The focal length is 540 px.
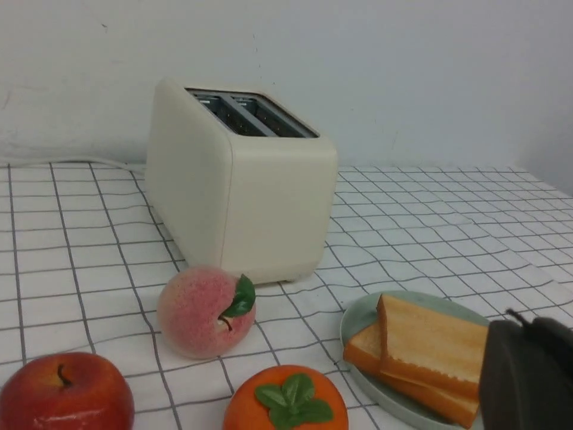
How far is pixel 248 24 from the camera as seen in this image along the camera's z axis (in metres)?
0.789

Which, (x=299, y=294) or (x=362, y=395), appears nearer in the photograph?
(x=362, y=395)

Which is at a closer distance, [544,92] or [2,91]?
[2,91]

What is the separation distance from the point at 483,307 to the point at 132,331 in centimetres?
39.8

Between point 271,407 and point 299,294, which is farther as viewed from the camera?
point 299,294

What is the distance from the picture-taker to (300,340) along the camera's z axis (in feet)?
1.663

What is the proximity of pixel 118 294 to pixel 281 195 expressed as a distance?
7.15 inches

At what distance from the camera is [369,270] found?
25.77 inches

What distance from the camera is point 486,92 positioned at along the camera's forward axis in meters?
1.042

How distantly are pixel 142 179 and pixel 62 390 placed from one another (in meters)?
0.480

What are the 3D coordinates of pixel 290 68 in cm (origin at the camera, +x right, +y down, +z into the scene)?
(0.6, -22.9, 85.0)

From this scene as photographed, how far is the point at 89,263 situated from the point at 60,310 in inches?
3.08

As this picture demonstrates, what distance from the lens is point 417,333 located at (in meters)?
0.465

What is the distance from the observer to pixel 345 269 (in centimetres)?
64.9

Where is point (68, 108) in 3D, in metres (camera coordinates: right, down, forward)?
(-0.291, -0.142, 0.744)

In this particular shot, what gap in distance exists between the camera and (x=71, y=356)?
0.347m

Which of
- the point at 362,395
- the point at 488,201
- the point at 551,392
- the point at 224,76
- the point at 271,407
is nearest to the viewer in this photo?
the point at 551,392

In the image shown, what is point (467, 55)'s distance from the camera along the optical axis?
3.205ft

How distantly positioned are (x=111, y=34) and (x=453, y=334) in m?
0.566

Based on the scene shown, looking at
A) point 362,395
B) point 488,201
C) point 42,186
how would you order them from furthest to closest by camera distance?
point 488,201 > point 42,186 > point 362,395

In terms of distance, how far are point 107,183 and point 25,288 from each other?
0.842 ft

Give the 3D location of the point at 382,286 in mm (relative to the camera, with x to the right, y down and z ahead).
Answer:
(113, 85, 628)

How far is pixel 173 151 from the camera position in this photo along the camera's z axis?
563 mm
